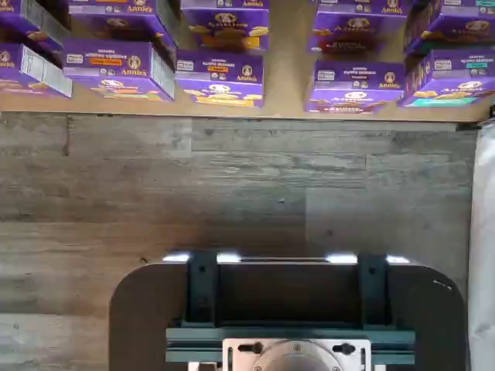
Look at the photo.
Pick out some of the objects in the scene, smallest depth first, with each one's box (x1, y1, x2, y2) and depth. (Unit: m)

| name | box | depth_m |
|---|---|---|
| purple cracker box | [401, 49, 495, 107] | 0.725 |
| purple cracker box | [306, 60, 405, 113] | 0.726 |
| purple cracker box | [405, 0, 495, 55] | 0.730 |
| purple cracker box | [176, 50, 264, 107] | 0.730 |
| purple cracker box | [63, 39, 175, 101] | 0.735 |
| purple cracker box | [0, 43, 72, 97] | 0.752 |
| purple cracker box | [69, 0, 179, 62] | 0.762 |
| purple cracker box | [309, 0, 410, 53] | 0.773 |
| purple cracker box | [181, 0, 270, 50] | 0.792 |
| purple cracker box | [0, 0, 70, 61] | 0.806 |

